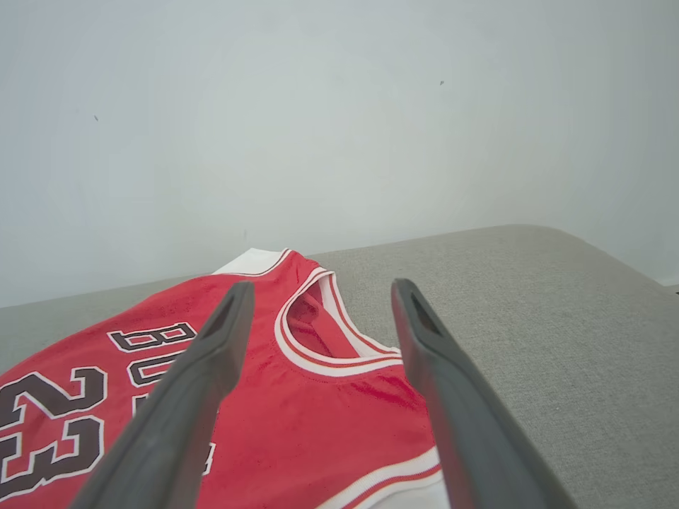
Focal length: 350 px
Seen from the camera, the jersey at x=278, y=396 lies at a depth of 0.243 meters.
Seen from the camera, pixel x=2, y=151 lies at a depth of 0.589 meters.
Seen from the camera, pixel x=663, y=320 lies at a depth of 0.287 meters.
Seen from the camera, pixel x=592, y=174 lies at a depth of 0.637 meters.
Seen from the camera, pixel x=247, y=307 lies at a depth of 0.102 meters.
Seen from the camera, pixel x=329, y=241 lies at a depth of 0.669 meters.
